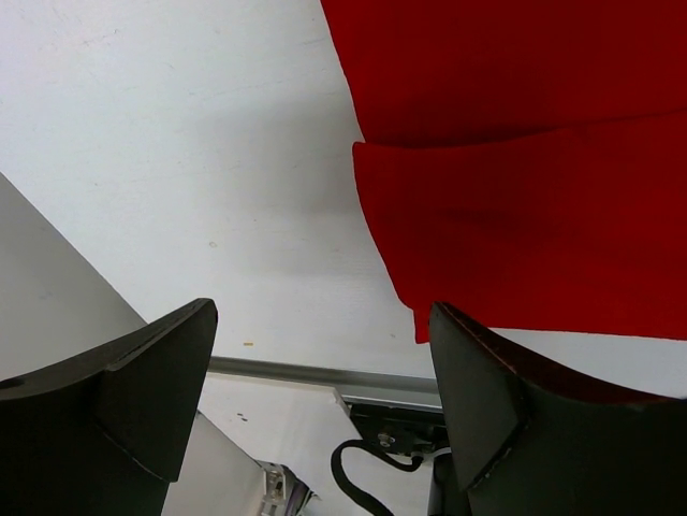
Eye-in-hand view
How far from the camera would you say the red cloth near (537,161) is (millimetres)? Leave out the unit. 148
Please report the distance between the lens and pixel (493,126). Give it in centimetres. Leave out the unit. 14.5
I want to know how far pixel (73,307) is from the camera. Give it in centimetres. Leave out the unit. 32.8
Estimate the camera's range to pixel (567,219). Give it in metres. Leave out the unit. 0.161
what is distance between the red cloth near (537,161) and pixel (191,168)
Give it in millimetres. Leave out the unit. 153
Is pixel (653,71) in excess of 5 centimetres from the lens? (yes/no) yes
